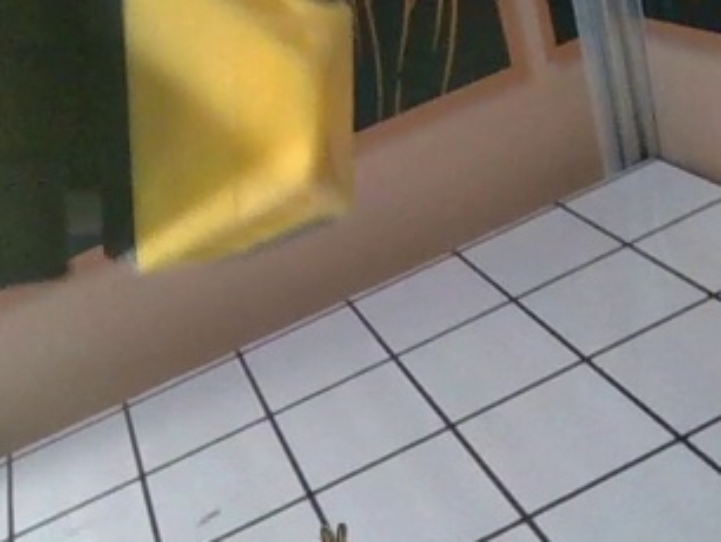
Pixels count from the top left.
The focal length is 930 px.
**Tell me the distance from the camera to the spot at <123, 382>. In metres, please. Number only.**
0.790

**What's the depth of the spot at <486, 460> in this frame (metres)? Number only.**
0.563

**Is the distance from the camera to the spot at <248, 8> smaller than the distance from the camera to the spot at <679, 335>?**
Yes.

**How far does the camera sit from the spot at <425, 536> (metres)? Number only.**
0.524

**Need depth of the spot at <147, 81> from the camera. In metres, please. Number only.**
0.150

